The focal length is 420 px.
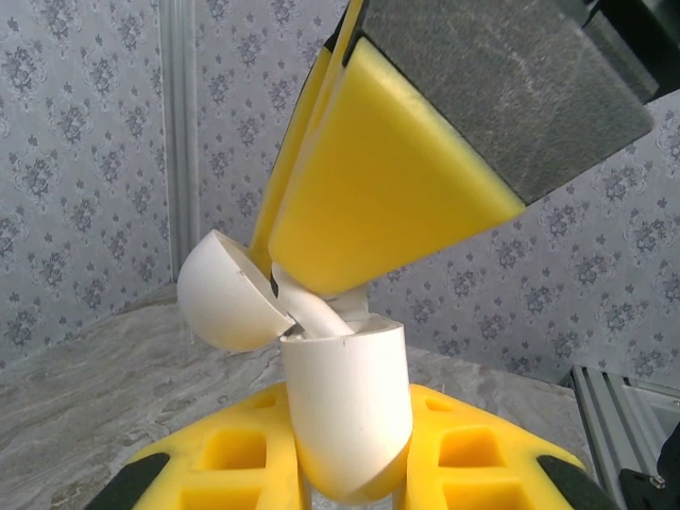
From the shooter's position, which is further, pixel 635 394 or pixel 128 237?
pixel 128 237

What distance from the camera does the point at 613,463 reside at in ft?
1.556

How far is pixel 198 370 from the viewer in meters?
0.557

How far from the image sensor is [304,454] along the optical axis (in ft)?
0.231

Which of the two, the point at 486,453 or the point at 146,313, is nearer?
the point at 486,453

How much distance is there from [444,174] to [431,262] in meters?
0.637

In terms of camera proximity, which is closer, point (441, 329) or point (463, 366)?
point (463, 366)

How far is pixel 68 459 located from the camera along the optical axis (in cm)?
41.2

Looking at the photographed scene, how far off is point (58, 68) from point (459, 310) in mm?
672

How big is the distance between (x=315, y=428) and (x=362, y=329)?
0.061ft

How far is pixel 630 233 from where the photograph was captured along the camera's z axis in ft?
1.901

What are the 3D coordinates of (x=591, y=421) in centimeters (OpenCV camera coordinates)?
(33.0, 21.6, 53.7)

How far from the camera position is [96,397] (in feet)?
1.615

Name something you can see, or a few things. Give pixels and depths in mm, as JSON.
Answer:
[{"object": "white charging case", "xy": [345, 413], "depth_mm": 67}]

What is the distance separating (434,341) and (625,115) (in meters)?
0.695

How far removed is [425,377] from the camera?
591mm

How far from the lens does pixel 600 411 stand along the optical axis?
0.557 m

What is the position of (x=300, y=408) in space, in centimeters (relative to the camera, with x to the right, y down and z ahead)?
(-0.6, 2.6, 7.1)
